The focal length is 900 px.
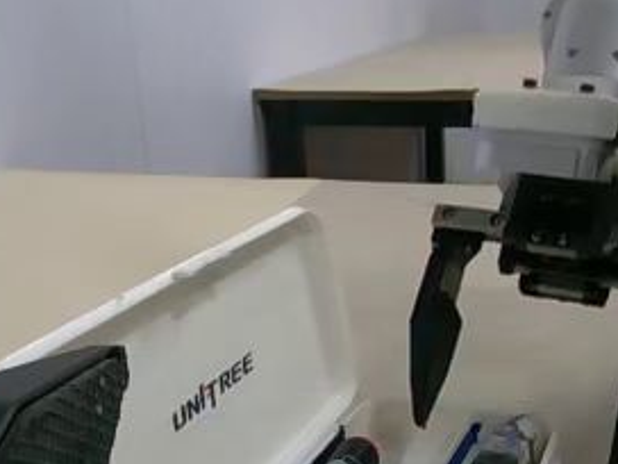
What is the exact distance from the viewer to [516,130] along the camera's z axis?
1.076 feet

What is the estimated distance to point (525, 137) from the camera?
0.327 m

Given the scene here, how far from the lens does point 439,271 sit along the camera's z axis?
0.354m

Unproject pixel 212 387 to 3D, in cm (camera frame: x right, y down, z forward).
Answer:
(-3.2, 5.3, 30.3)

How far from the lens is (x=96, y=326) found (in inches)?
9.88

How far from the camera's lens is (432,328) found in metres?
0.353

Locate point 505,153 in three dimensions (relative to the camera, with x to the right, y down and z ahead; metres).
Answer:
(0.073, -0.028, 0.333)

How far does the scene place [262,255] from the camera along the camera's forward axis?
0.332 m

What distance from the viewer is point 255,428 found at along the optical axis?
324mm

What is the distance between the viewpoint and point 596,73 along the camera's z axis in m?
0.351

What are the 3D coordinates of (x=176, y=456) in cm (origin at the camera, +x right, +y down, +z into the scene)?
(-4.2, 7.2, 28.4)

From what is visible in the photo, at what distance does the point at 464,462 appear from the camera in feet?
1.136

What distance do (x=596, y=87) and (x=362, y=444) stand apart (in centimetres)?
16.5
